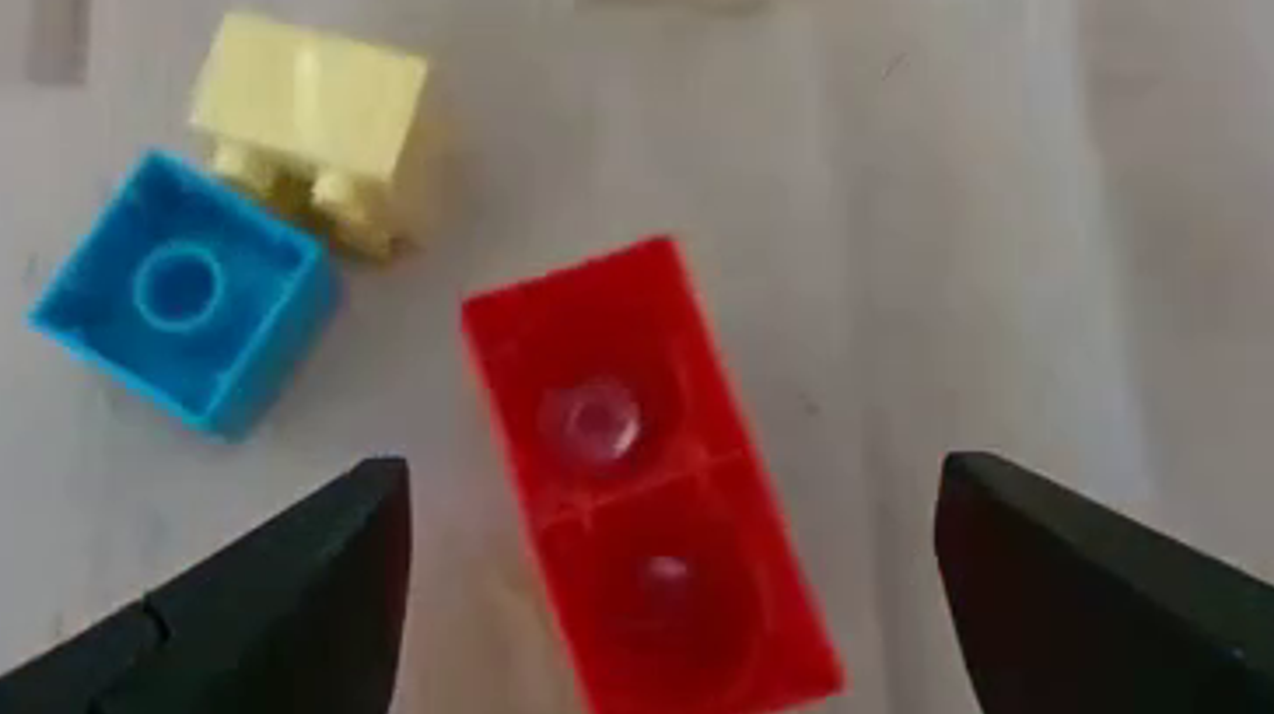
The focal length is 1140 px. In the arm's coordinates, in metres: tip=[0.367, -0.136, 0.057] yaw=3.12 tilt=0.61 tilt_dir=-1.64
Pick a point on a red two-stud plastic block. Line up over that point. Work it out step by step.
Red two-stud plastic block: at (645, 502)
Where the gripper would land: (655, 524)
Error right in the image ≈ -0.001 m
Error up in the image ≈ 0.003 m
Image right, in the arm's axes = (cos(yaw), sin(yaw)) = (cos(3.12), sin(3.12)) = (-1.000, 0.022)
Image up, in the arm's axes = (-sin(yaw), cos(yaw)) = (-0.022, -1.000)
Move = error right × image right + error up × image up = -0.001 × (-1.000, 0.022) + 0.003 × (-0.022, -1.000) = (0.001, -0.003) m
Target = tip + move = (0.367, -0.136) + (0.001, -0.003) = (0.368, -0.139) m
Length of the move = √(0.001² + (-0.003)²) = 0.003 m
Lined up before moving (within 0.02 m)? 0.003 < 0.02, so yes
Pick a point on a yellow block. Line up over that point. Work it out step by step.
Yellow block: at (316, 106)
Where the gripper would land: (655, 524)
Error right in the image ≈ -0.047 m
Error up in the image ≈ 0.060 m
Image right, in the arm's axes = (cos(yaw), sin(yaw)) = (cos(3.12), sin(3.12)) = (-1.000, 0.022)
Image up, in the arm's axes = (-sin(yaw), cos(yaw)) = (-0.022, -1.000)
Move = error right × image right + error up × image up = -0.047 × (-1.000, 0.022) + 0.060 × (-0.022, -1.000) = (0.046, -0.061) m
Target = tip + move = (0.367, -0.136) + (0.046, -0.061) = (0.413, -0.197) m
Length of the move = √(0.046² + (-0.061)²) = 0.076 m
Lined up before moving (within 0.02 m)? 0.076 ≥ 0.02, so no
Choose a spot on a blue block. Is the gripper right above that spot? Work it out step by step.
Blue block: at (183, 292)
Where the gripper would land: (655, 524)
Error right in the image ≈ -0.068 m
Error up in the image ≈ 0.036 m
Image right, in the arm's axes = (cos(yaw), sin(yaw)) = (cos(3.12), sin(3.12)) = (-1.000, 0.022)
Image up, in the arm's axes = (-sin(yaw), cos(yaw)) = (-0.022, -1.000)
Move = error right × image right + error up × image up = -0.068 × (-1.000, 0.022) + 0.036 × (-0.022, -1.000) = (0.067, -0.037) m
Target = tip + move = (0.367, -0.136) + (0.067, -0.037) = (0.434, -0.173) m
Length of the move = √(0.067² + (-0.037)²) = 0.077 m
Lined up (within 0.02 m)? 0.077 ≥ 0.02, so no
